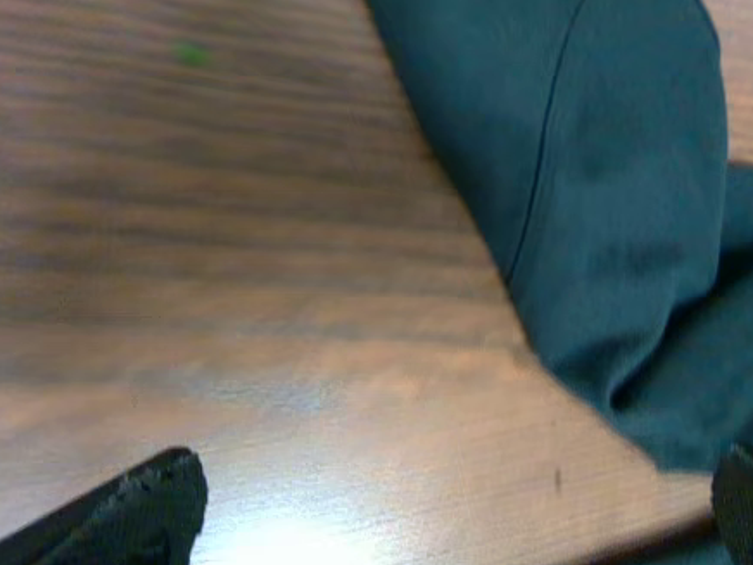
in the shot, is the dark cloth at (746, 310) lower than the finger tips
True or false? False
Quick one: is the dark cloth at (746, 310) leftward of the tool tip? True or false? False
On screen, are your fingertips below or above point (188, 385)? Below
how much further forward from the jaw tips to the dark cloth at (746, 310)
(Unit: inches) 5.1 inches
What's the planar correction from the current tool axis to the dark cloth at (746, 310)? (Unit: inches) Right: 4.6 inches, down: 1.6 inches
